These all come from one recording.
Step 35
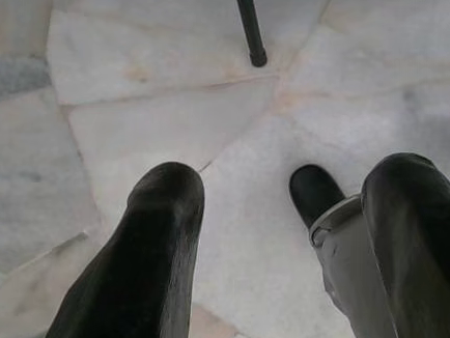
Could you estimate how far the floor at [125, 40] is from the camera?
approx. 63.1 cm
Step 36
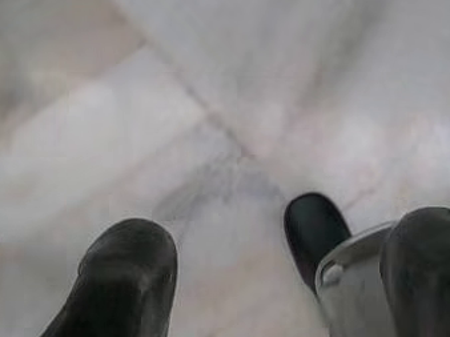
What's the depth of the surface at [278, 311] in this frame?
approx. 61.0 cm
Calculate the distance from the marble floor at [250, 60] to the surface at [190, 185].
approx. 16.3 cm
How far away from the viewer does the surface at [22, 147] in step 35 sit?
approx. 66.1 cm
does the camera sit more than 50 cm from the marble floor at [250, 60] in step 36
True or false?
true
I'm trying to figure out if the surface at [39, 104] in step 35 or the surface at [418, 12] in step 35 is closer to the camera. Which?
the surface at [418, 12] in step 35
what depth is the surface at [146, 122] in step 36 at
approx. 63.6 cm
